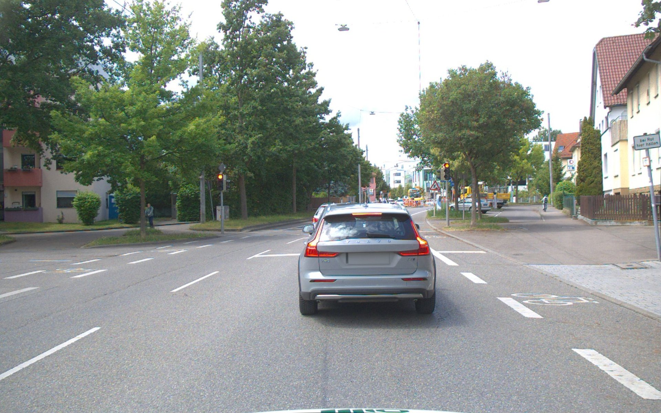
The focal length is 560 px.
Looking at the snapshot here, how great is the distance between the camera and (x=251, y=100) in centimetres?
3856

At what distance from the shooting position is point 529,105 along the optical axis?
79.5 feet

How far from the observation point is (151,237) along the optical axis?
26.4 meters

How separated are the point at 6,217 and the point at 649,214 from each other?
133 feet

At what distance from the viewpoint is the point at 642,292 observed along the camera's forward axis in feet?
30.8

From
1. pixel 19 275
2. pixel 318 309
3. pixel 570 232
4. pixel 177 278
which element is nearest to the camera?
pixel 318 309

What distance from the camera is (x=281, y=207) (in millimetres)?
57180

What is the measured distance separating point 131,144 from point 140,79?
11.5ft

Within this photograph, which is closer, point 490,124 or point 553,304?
point 553,304

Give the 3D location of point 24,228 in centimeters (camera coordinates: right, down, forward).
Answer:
(-2123, 161, 3796)

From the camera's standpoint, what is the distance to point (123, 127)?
76.4ft

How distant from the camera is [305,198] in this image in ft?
209

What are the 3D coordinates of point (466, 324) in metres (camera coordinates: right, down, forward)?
(1.62, 1.44, 6.93)

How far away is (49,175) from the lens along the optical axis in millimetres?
41236

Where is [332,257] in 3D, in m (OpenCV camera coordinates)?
(-0.05, 0.65, 6.89)

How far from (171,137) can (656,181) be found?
2289 centimetres

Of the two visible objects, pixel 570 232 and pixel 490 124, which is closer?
pixel 570 232

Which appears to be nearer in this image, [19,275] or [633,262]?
[633,262]

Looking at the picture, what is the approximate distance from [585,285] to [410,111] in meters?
33.4

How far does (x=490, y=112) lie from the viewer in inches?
941

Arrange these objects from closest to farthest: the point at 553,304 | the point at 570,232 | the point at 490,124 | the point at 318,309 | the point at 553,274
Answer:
the point at 318,309, the point at 553,304, the point at 553,274, the point at 570,232, the point at 490,124

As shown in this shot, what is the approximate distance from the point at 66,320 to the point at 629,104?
1327 inches

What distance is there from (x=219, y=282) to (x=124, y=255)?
9520 millimetres
